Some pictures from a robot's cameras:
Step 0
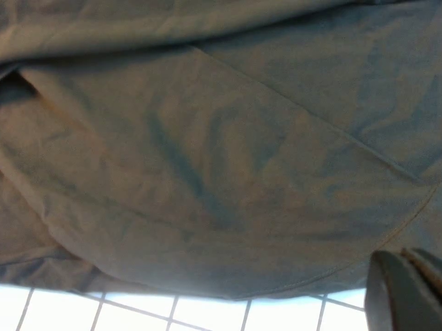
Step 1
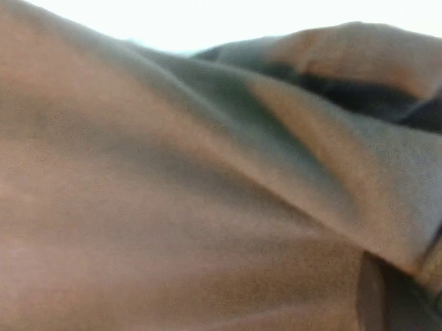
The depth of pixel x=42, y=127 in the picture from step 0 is 12.8 in.
